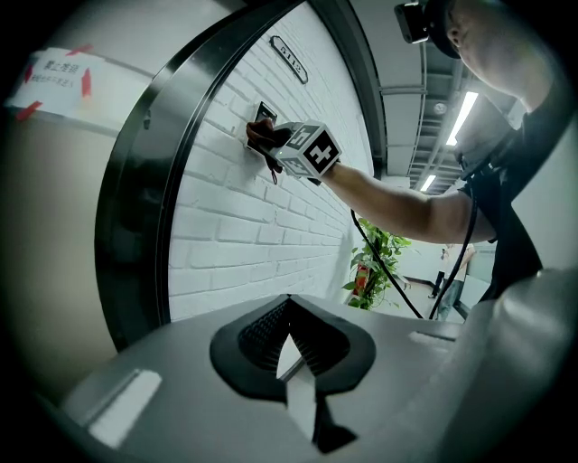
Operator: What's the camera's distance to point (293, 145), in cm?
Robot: About 20.0 centimetres
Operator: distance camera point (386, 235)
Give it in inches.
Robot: About 48.2 inches
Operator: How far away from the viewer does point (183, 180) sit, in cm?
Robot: About 22.0 centimetres
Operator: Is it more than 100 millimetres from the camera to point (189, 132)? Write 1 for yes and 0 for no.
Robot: 1
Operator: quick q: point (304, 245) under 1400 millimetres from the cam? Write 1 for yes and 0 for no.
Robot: 1
